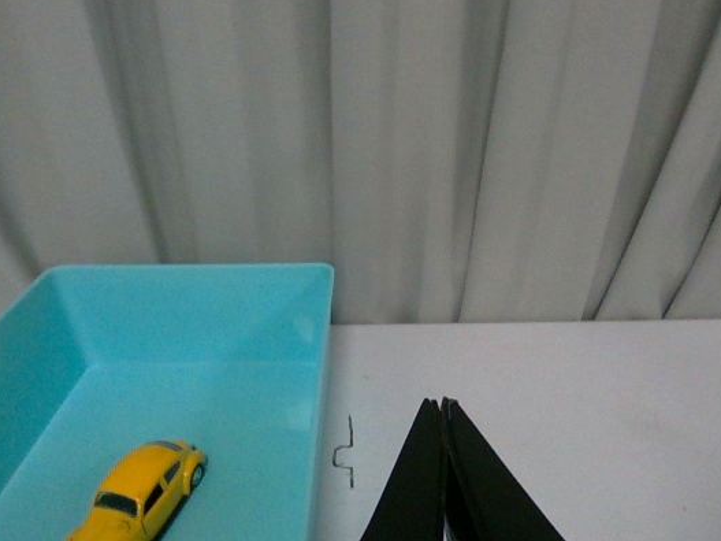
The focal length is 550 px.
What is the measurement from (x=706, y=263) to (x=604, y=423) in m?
0.21

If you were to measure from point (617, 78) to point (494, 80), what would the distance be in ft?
0.30

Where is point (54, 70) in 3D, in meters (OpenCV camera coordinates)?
(-0.227, -0.148, 0.415)

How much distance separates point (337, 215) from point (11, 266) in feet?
1.03

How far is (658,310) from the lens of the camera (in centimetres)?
55.9

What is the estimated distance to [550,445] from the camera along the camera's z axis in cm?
42.0

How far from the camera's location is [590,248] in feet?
1.65

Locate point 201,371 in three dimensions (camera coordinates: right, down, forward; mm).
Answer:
(-142, 91, 491)

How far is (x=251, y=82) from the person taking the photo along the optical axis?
1.377ft

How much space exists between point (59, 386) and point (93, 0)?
0.985 ft

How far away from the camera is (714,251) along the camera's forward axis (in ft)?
1.67

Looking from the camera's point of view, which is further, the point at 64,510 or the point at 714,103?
the point at 714,103

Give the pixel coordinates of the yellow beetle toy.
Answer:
[132,512]

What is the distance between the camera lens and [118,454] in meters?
0.41

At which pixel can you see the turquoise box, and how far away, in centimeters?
(319, 415), 32.1 centimeters

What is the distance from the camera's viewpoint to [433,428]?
8.7cm

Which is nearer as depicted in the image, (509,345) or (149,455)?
(149,455)

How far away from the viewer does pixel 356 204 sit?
1.538 ft
